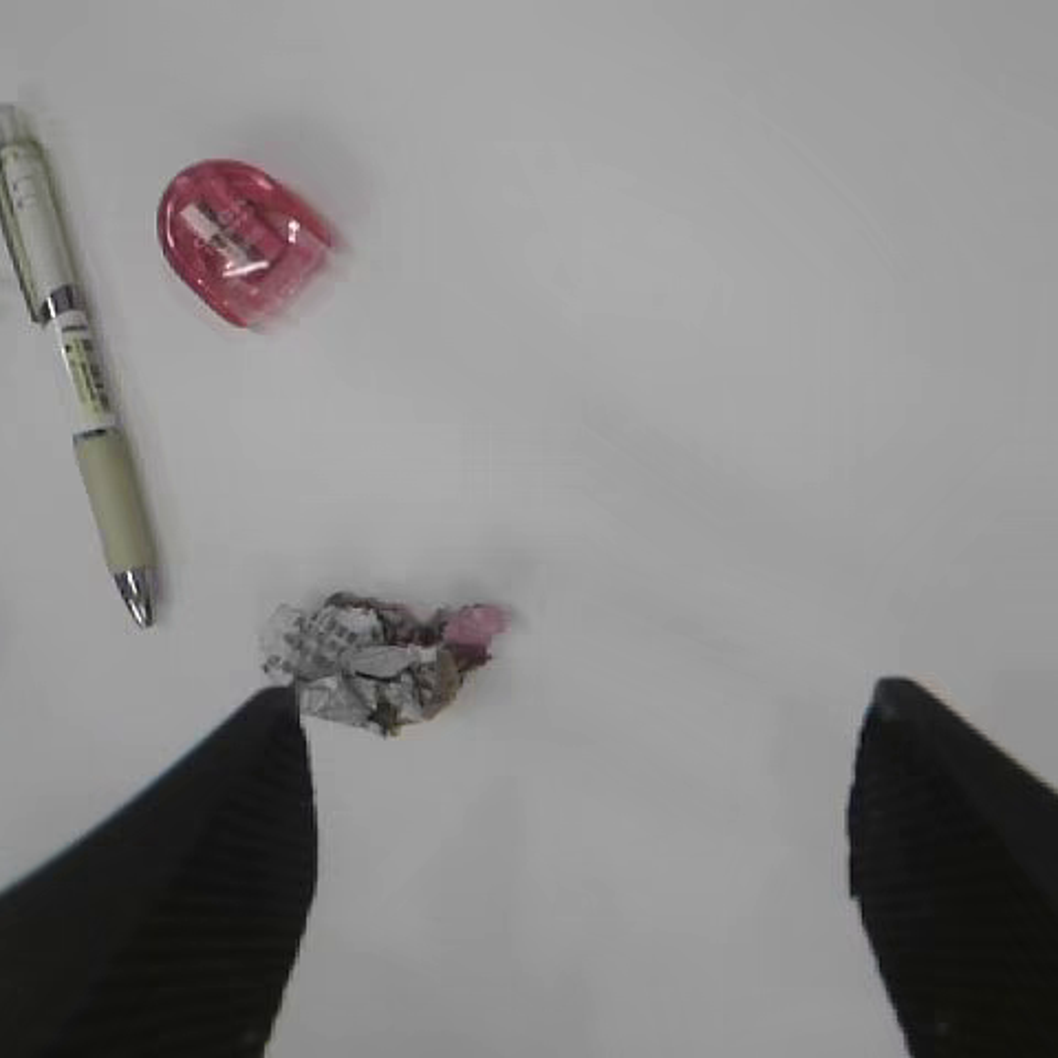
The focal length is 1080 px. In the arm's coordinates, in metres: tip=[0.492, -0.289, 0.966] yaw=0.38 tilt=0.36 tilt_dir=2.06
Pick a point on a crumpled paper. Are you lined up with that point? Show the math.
Crumpled paper: at (373, 653)
Spot straight below the gripper: (590, 531)
Error right in the picture ≈ -0.058 m
Error up in the picture ≈ -0.031 m
Picture right, in the arm's axes = (cos(yaw), sin(yaw)) = (cos(0.38), sin(0.38)) = (0.929, 0.371)
Picture up, in the arm's axes = (-sin(yaw), cos(yaw)) = (-0.371, 0.929)
Move = error right × picture right + error up × picture up = -0.058 × (0.929, 0.371) + (-0.031) × (-0.371, 0.929) = (-0.042, -0.050) m
Target = tip + move = (0.492, -0.289) + (-0.042, -0.050) = (0.450, -0.339) m
Distance to move = √((-0.042)² + (-0.050)²) = 0.065 m
Lined up (within 0.02 m)? 0.065 ≥ 0.02, so no
